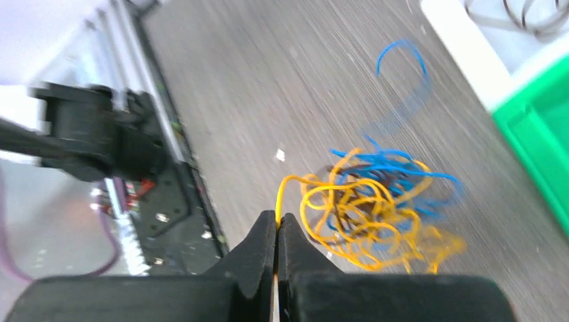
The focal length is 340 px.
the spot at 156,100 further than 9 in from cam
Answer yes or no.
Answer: Yes.
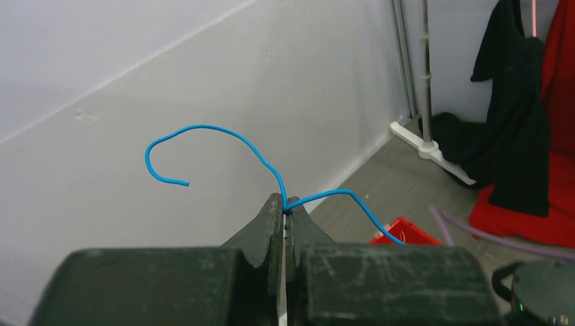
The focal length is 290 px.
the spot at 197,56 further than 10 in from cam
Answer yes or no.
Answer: Yes.
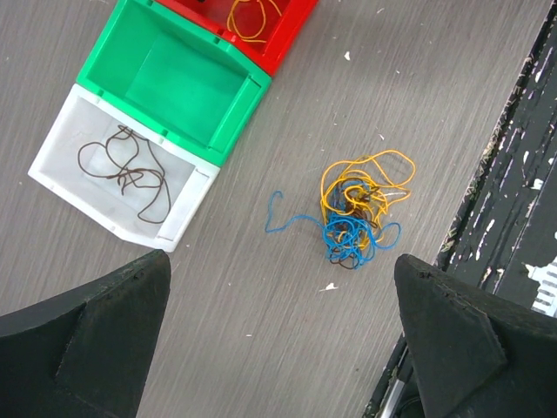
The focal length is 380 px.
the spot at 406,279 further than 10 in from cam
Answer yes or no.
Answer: No.
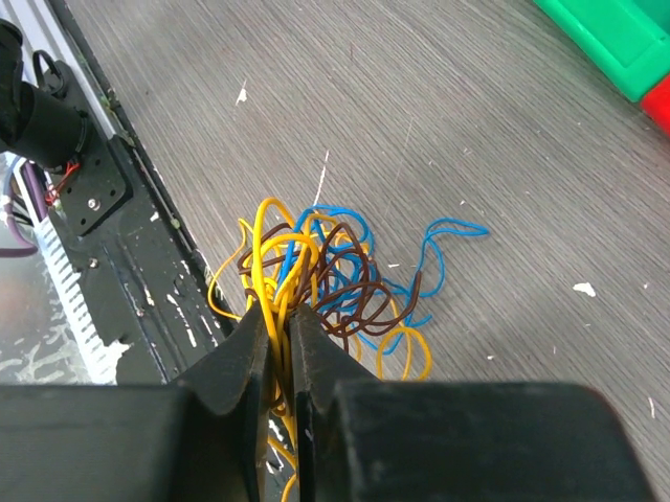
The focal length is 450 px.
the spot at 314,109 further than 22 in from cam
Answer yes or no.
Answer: No.
